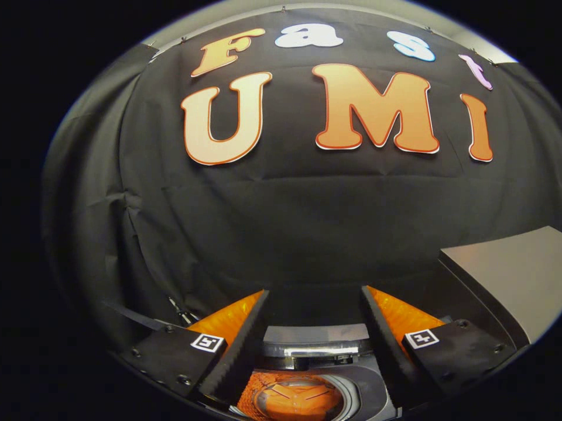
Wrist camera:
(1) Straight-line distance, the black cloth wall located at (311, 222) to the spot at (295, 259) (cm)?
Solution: about 13.3 cm
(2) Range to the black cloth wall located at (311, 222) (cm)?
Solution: about 48.8 cm
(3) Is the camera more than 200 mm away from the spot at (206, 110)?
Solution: yes
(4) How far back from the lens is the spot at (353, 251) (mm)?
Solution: about 481 mm
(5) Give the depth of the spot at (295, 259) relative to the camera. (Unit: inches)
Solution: about 20.5 in
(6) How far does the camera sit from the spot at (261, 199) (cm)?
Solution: about 50.1 cm
